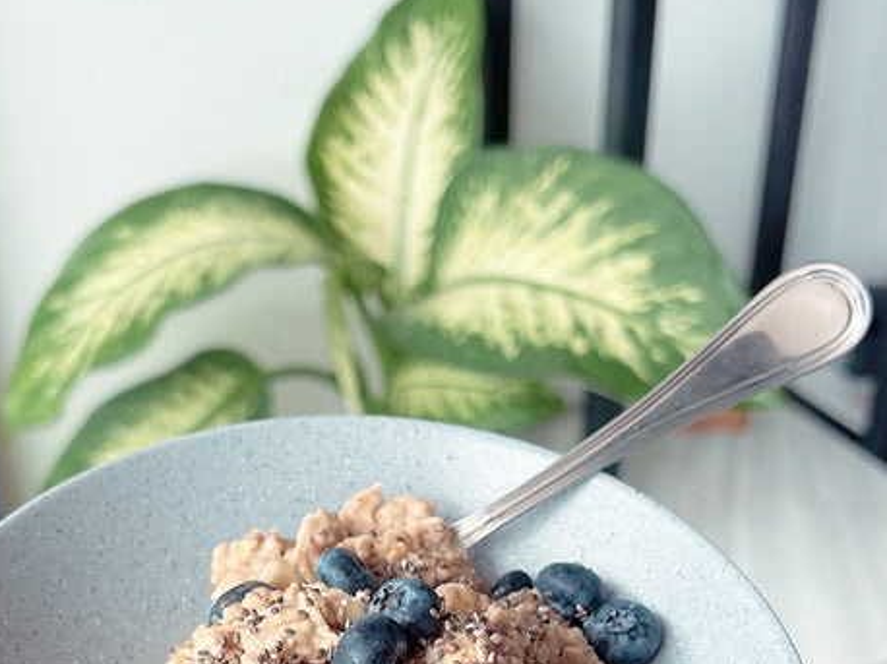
The z-distance from the camera to the metal spoon at pixel (709, 380) is 13.6 inches.
